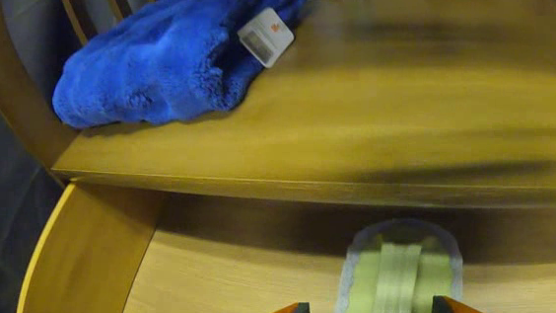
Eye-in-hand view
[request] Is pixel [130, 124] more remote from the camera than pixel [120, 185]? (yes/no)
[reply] Yes
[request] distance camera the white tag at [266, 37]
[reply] About 21.5 cm
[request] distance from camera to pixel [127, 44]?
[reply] About 18.6 cm
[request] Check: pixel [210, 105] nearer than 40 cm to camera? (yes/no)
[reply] Yes
